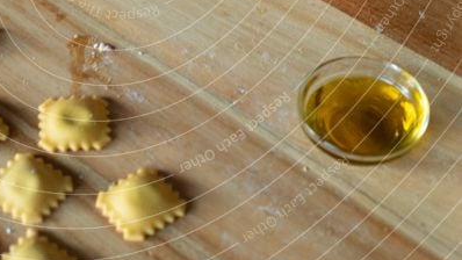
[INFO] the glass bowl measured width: 10 cm
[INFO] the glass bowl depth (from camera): 119 cm
